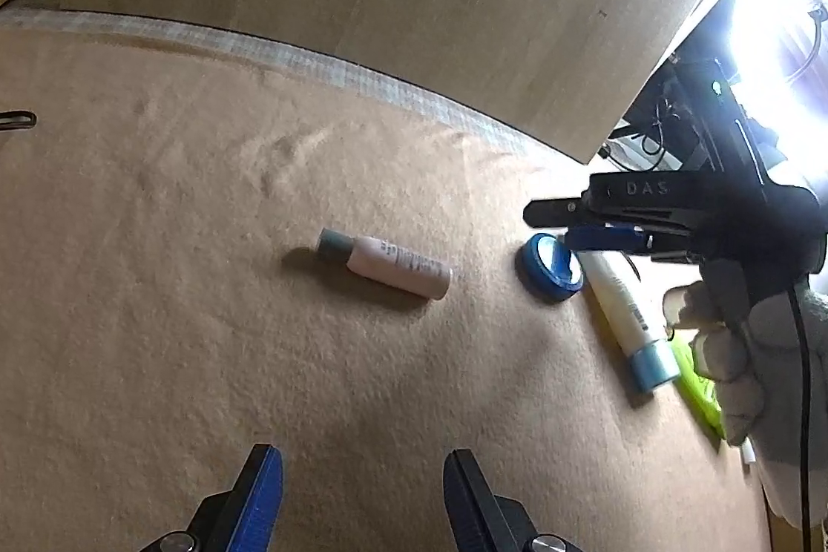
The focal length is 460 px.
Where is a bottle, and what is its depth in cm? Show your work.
Location: (370, 257)
Edges: (318, 239), (448, 284)
Span in pixels = sqrt((448 - 318)^2 + (284 - 239)^2) = 138 px
True span: about 7.1 cm
Distance from the camera = focal length * true span / span in pixels = 460 * 7.1 / 138 = 23.7 cm
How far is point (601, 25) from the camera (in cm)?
30.3
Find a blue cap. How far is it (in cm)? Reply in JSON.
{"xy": [655, 364], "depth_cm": 27.2}
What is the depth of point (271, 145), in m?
0.263
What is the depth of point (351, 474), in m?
0.190
